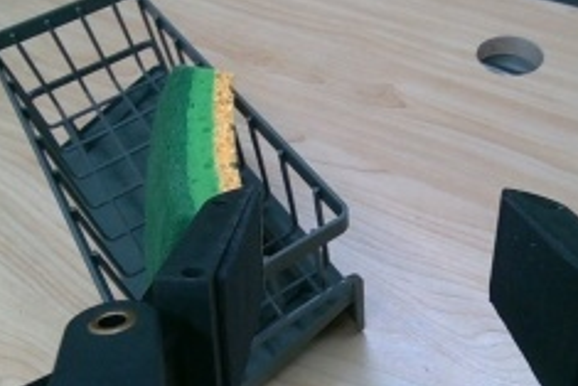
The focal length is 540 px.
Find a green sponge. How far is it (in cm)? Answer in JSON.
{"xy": [193, 158], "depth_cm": 20.9}
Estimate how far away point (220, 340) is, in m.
0.075
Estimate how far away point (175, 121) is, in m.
0.219
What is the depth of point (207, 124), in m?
0.224
